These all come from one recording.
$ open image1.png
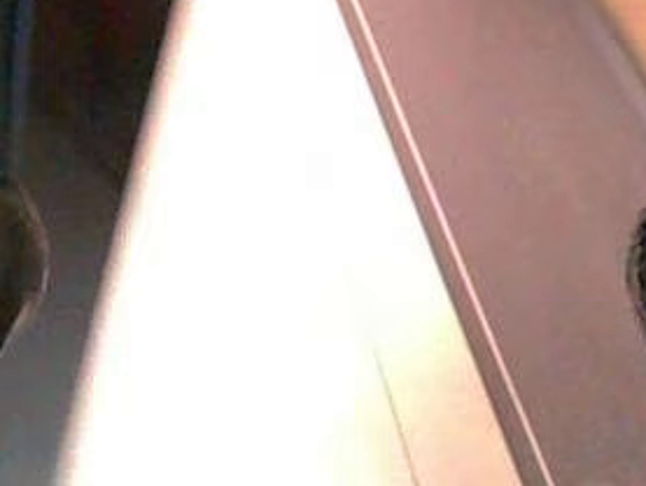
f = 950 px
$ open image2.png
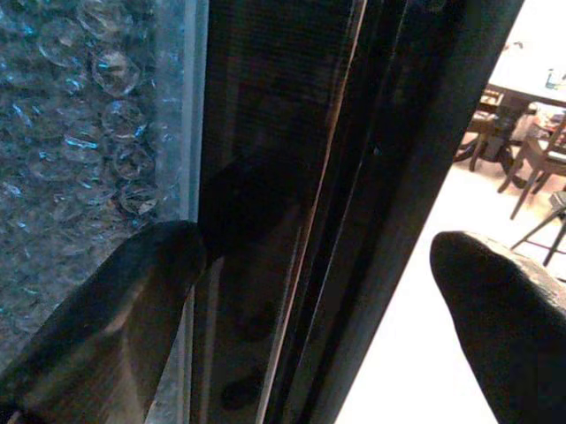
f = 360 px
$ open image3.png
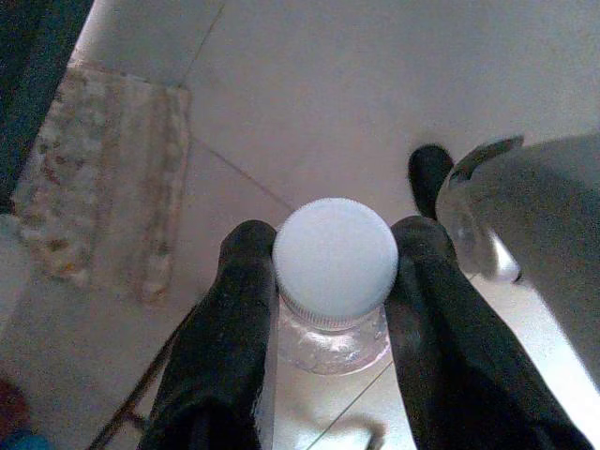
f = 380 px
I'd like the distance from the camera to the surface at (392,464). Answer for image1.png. I'd estimate 90.7 cm.
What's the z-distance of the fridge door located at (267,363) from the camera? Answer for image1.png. The depth is 92.3 cm.
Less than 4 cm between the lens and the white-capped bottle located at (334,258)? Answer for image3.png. No
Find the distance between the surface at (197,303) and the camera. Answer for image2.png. Close to 10.3 cm.
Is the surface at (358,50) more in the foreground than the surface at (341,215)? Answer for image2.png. Yes
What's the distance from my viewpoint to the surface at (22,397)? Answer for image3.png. Depth: 84.6 cm.
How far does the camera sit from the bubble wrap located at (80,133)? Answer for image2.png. That's 8.4 cm.
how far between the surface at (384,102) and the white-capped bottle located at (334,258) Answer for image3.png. The distance is about 55.6 cm.
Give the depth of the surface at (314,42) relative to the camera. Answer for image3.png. Maybe 59.0 cm.
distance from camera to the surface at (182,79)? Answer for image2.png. The surface at (182,79) sits about 7.9 cm away.
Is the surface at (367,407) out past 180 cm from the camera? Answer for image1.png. No
